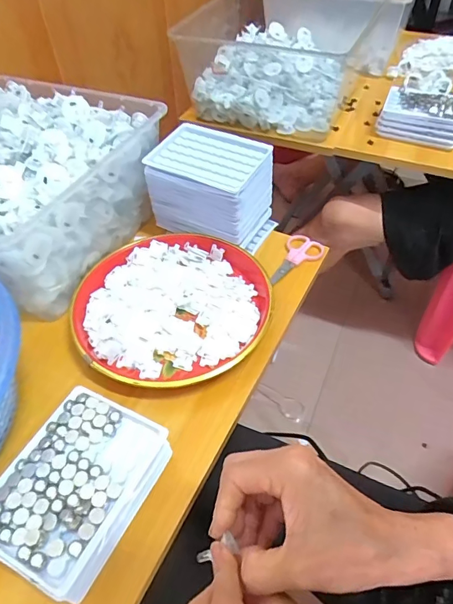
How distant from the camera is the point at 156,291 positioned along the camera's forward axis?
511mm

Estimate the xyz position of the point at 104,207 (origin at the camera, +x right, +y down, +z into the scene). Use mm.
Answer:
(-143, -111, 509)

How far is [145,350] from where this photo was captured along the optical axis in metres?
0.461

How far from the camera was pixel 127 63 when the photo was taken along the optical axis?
107.1 centimetres

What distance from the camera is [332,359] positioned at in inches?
40.70

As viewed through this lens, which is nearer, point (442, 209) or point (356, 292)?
point (442, 209)

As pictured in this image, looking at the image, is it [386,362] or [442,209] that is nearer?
[442,209]

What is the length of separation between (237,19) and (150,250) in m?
0.578

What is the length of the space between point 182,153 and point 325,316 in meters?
0.755

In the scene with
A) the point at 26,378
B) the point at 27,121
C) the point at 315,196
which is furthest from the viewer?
the point at 315,196

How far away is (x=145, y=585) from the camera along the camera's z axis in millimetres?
344

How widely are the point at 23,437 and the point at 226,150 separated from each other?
0.389 metres

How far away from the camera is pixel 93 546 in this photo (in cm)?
30.2

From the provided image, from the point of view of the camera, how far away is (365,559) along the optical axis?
0.762 feet

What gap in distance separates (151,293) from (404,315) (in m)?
0.817

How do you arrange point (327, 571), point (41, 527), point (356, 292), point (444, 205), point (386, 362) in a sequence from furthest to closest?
point (356, 292)
point (386, 362)
point (444, 205)
point (41, 527)
point (327, 571)

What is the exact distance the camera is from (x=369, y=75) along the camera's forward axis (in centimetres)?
87.0

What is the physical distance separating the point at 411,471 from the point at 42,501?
0.770m

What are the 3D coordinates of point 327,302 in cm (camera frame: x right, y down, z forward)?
(27.1, 0.2, 116.8)

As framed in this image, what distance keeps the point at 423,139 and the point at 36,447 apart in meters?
0.717

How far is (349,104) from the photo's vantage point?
0.801 meters

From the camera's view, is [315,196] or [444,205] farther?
[315,196]

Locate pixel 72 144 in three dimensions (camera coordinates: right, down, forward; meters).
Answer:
(-0.174, -0.178, 0.492)
